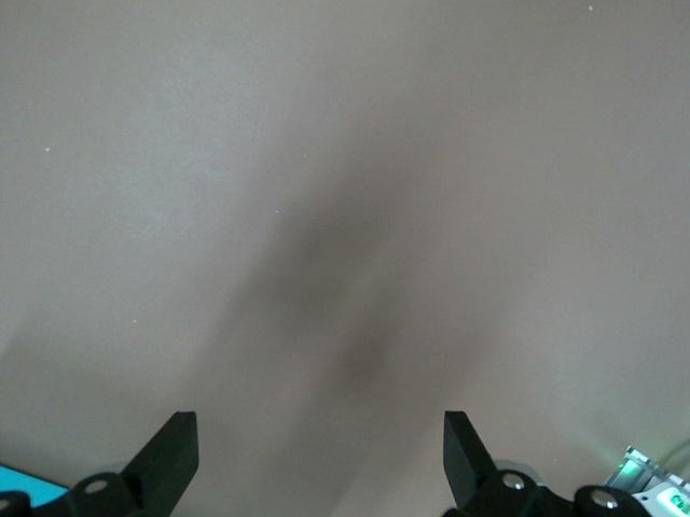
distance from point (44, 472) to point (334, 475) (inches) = 10.2
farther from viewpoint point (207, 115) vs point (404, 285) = point (404, 285)
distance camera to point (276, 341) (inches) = 15.0
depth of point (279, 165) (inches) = 13.7
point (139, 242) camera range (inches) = 13.2
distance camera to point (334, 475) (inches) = 16.7
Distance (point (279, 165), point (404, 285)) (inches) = 6.3
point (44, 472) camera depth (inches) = 14.0
